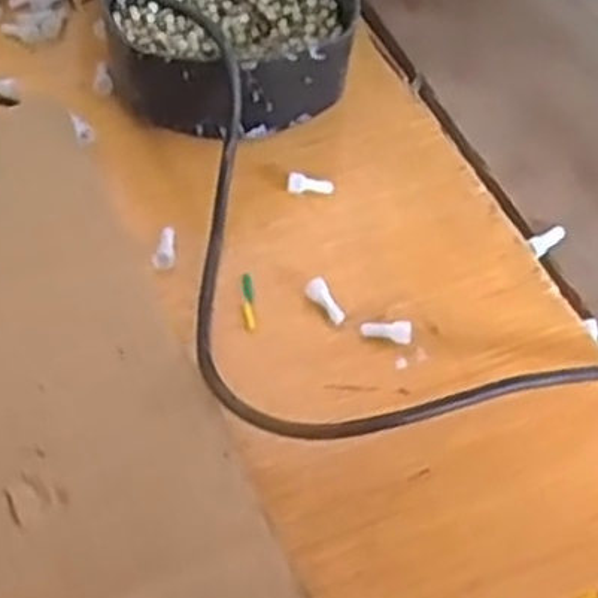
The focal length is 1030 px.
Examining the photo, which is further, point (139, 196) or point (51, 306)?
point (139, 196)

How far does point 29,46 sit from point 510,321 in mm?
280

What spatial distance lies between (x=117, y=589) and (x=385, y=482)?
0.10 m

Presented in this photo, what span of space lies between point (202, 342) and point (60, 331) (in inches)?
2.21

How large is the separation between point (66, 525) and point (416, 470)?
12.5cm

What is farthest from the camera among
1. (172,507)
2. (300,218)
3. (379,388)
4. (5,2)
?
(5,2)

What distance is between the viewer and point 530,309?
0.43m

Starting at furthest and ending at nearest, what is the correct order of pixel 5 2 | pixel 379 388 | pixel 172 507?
pixel 5 2
pixel 379 388
pixel 172 507

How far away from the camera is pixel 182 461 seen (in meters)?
0.37

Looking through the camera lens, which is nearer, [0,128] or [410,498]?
[410,498]

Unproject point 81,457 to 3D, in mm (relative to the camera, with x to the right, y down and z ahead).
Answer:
(-78, 56, 369)

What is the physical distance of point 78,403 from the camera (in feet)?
1.25

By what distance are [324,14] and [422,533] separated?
0.26 metres

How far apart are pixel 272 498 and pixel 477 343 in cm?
10.7

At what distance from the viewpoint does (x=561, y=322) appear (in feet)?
1.38

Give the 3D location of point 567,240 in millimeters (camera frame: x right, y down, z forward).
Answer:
(119, -26, 460)

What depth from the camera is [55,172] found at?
1.504 feet

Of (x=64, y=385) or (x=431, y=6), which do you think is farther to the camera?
(x=431, y=6)

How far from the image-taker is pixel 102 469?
367 millimetres

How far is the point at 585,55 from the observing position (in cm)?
53.9

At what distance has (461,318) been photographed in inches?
16.72

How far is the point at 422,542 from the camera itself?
36.6 centimetres

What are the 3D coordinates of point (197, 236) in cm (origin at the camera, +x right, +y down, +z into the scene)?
(-4.4, -2.7, 44.0)
